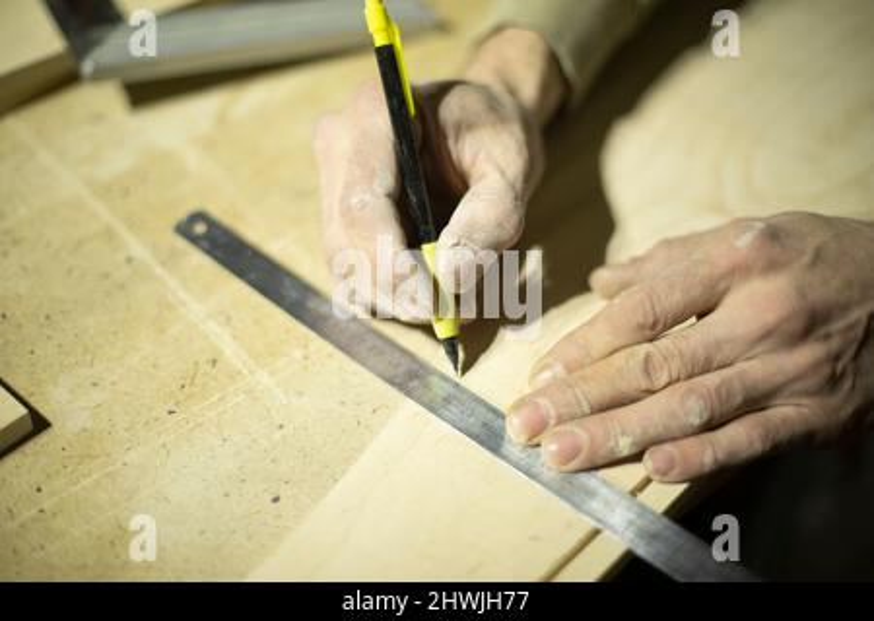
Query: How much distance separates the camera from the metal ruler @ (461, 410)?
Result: ~17.1 inches
